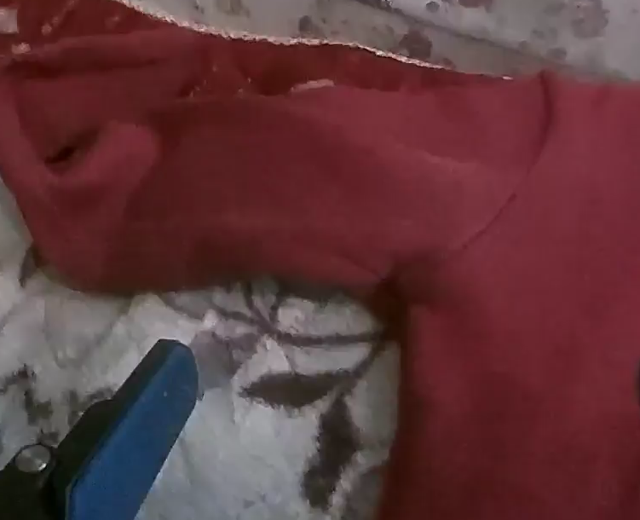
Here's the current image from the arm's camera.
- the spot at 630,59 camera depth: 10.9 inches
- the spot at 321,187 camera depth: 7.8 inches
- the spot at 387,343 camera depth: 7.0 inches
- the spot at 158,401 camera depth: 4.1 inches
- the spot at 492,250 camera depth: 6.8 inches
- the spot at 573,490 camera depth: 4.9 inches
